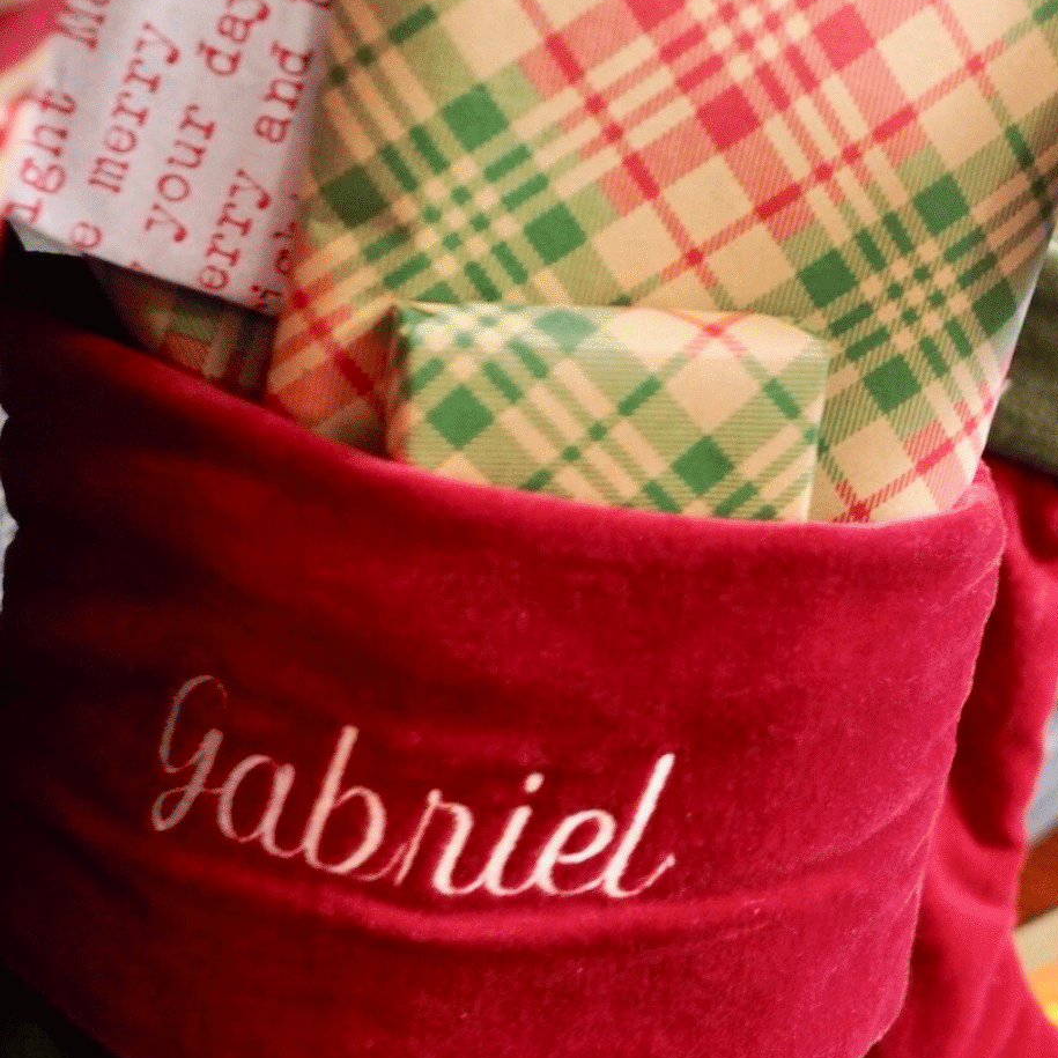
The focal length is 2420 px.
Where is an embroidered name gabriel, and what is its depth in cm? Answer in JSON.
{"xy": [367, 823], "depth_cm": 48.9}
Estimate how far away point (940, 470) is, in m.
0.524
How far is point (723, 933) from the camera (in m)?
0.515
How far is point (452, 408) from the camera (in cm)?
48.4
